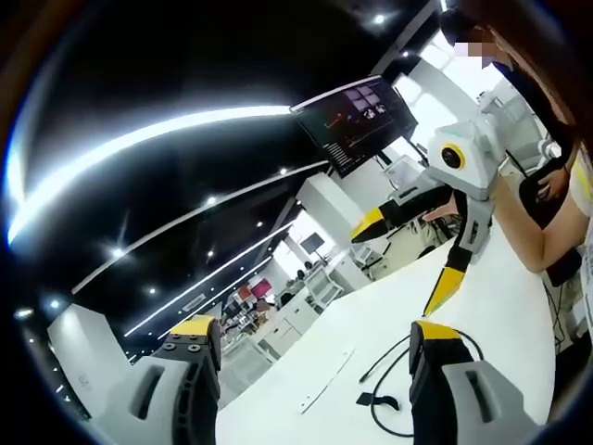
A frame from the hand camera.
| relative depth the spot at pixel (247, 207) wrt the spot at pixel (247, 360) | 2.05 meters. |
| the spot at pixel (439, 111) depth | 3.11 meters. |
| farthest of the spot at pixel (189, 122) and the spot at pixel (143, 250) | The spot at pixel (143, 250). |
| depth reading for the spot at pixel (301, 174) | 4.69 meters. |
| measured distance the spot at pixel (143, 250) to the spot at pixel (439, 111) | 6.63 meters. |
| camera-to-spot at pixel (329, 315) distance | 1.10 meters. |
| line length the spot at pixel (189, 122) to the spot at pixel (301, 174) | 3.56 meters. |
